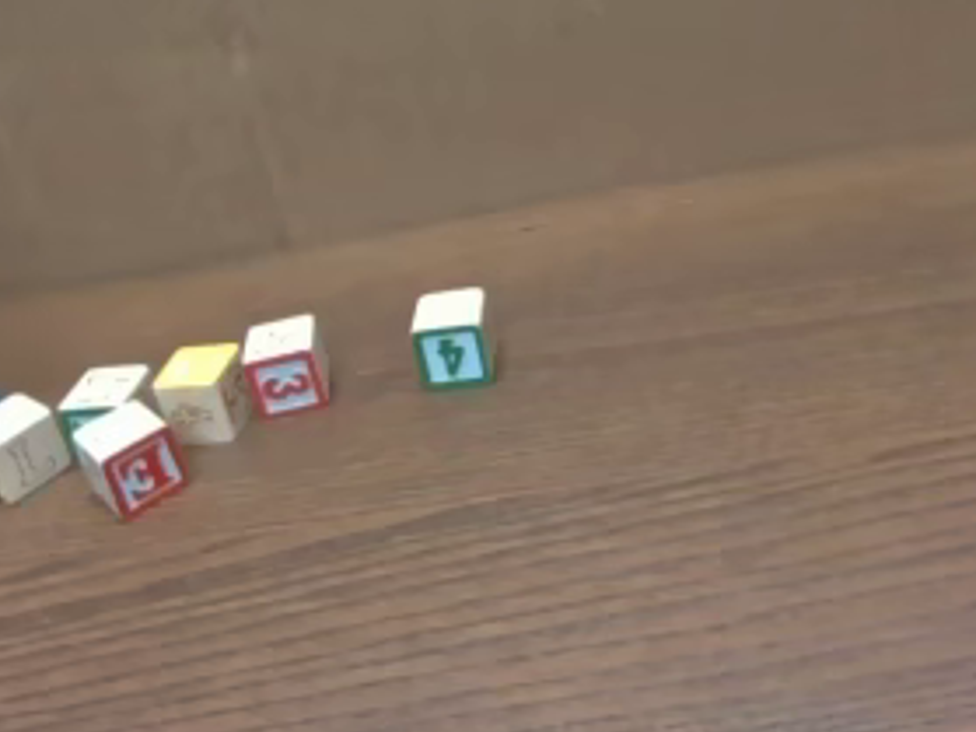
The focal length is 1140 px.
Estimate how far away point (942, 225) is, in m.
0.525
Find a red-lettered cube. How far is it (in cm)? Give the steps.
Location: (281, 351)
Endpoints: (276, 324), (295, 410)
Size in pixels = sqrt((295 - 276)**2 + (410 - 324)**2) = 88 px
Actual size ~ 3.7 cm
Distance = focal length * actual size / size in pixels = 1140 * 3.7 / 88 = 47.9 cm
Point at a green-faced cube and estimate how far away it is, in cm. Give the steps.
Location: (453, 351)
Endpoints: (444, 291), (459, 388)
Size in pixels = sqrt((459 - 444)**2 + (388 - 291)**2) = 98 px
Actual size ~ 4.1 cm
Distance = focal length * actual size / size in pixels = 1140 * 4.1 / 98 = 47.7 cm
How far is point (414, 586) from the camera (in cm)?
37.8
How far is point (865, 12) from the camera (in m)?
0.589
